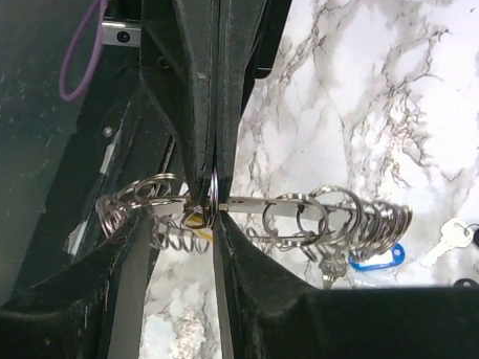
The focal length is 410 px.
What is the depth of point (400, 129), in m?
0.40
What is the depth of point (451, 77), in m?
0.40
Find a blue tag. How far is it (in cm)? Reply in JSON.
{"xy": [393, 257], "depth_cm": 37.1}
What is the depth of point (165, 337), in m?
0.41
